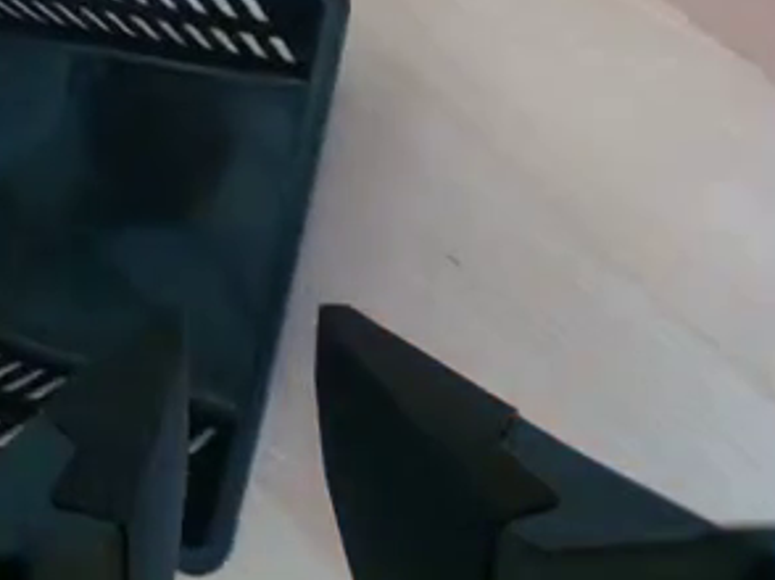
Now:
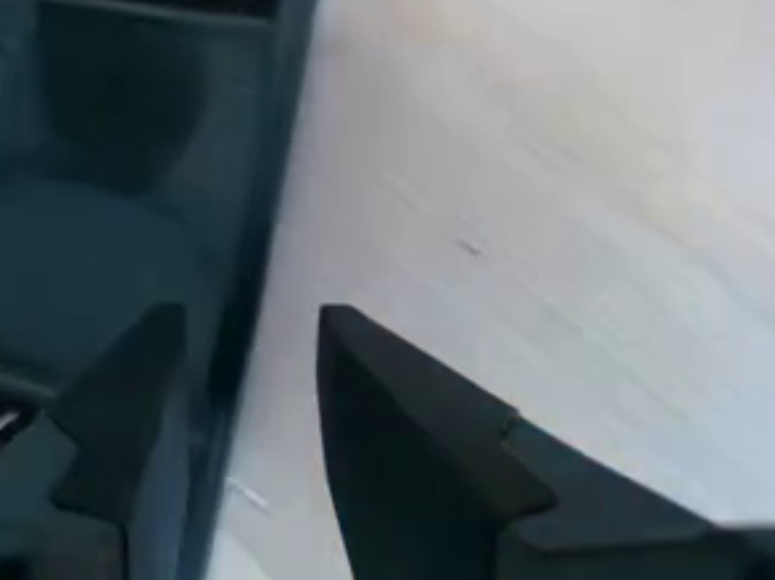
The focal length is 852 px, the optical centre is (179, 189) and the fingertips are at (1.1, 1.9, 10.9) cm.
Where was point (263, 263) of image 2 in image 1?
[291, 271]
